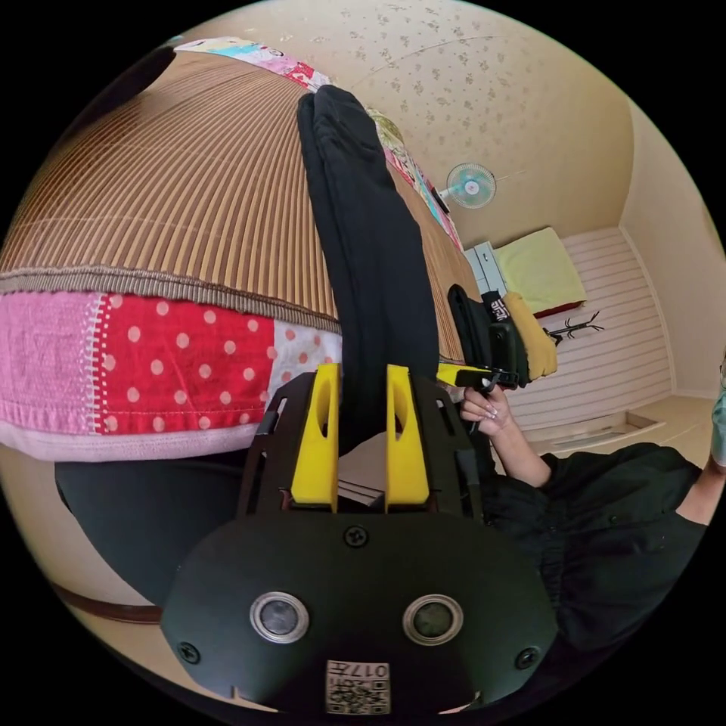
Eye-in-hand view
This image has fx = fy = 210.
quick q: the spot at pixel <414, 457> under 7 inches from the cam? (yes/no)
Yes

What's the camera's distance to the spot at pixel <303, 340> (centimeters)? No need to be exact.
Approximately 19 centimeters.

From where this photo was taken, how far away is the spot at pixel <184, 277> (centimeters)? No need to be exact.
Somewhere near 11 centimeters.

